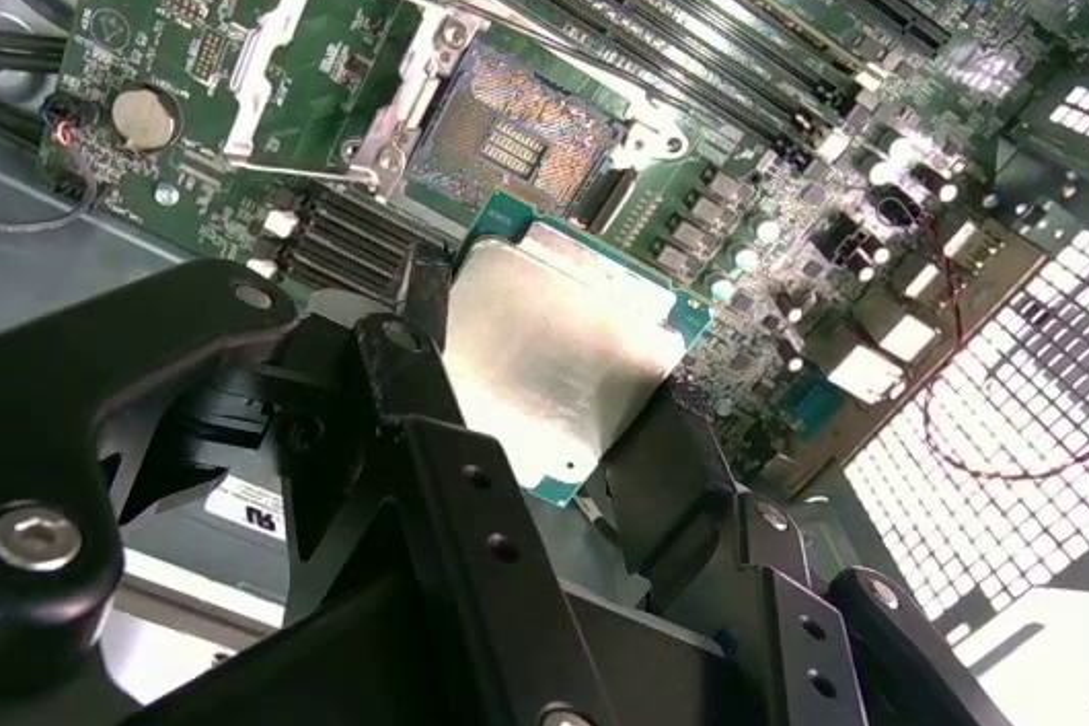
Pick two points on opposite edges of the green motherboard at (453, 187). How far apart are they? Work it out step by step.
Real span ≈ 31.1 cm
Endpoints: (103, 187), (987, 187)
Span in pixels = 987 − 103 = 884 px
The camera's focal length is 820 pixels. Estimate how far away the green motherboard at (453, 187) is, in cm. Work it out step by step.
Distance = focal length × real span ÷ span in pixels = 820 × 31.1 ÷ 884 = 28.8 cm
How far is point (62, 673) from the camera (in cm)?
6.2
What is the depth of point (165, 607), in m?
0.19
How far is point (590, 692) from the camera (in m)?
0.07
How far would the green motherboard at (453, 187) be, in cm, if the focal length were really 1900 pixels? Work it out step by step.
Distance = focal length × real span ÷ span in pixels = 1900 × 31.1 ÷ 884 = 66.8 cm
